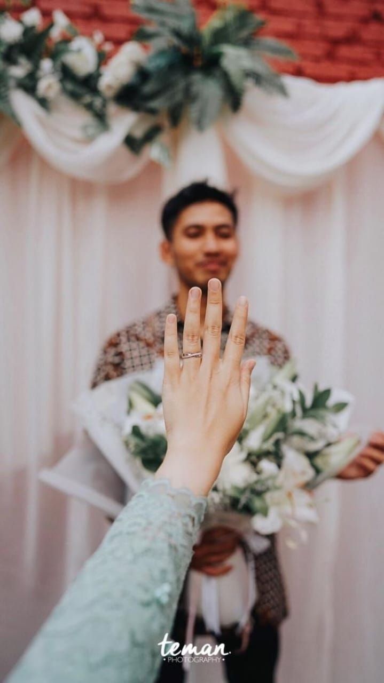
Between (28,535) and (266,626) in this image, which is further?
(28,535)

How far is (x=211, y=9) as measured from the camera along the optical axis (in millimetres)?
1881

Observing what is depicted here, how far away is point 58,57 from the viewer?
1490 mm

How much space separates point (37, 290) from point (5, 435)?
48 cm

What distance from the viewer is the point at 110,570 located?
0.46m

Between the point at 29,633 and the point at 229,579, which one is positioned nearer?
the point at 229,579

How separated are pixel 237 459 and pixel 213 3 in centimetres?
171

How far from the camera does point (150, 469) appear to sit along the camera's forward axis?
3.41 feet

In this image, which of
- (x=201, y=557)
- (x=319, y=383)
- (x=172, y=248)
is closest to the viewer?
(x=201, y=557)

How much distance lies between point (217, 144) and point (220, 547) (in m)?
1.16

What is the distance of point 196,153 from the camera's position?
5.16ft

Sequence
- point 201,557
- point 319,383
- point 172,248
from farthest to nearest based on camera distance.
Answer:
point 319,383
point 172,248
point 201,557

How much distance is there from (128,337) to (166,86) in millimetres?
740

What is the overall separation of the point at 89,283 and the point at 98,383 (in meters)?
0.47

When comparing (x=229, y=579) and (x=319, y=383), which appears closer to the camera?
(x=229, y=579)

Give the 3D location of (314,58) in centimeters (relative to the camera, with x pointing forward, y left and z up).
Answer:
(190, -45, 105)

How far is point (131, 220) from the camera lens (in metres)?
1.76

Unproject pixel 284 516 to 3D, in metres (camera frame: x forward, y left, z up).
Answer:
(1.07, -0.19, -0.36)

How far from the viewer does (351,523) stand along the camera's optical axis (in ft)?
5.84

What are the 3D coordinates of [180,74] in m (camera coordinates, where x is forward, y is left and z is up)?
(1.50, 0.03, 0.78)

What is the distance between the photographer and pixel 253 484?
39.9 inches

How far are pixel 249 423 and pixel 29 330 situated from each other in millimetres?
927

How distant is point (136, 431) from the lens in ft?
3.43
